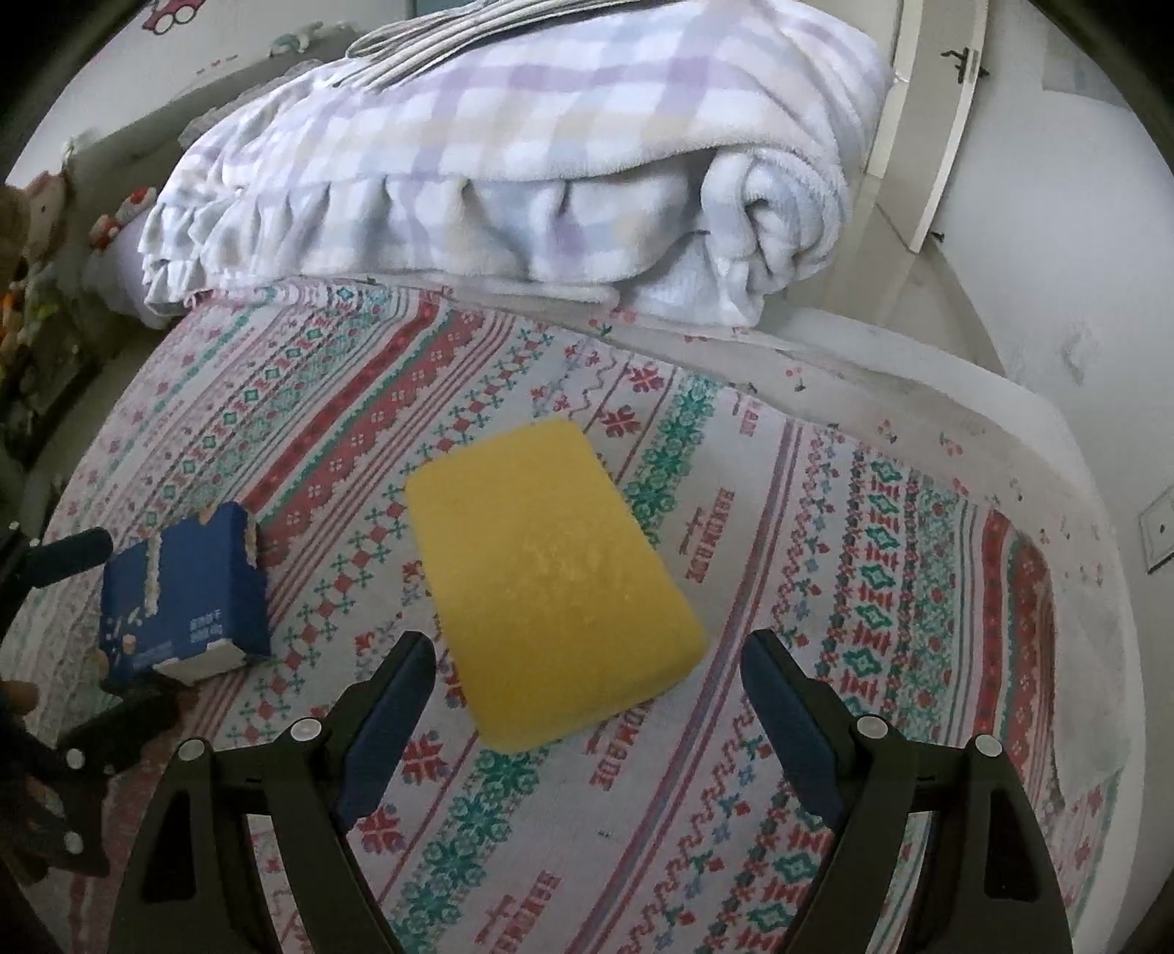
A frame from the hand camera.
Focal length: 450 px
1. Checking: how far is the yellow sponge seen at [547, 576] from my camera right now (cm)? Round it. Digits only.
11
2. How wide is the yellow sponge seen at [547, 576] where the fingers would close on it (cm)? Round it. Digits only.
6
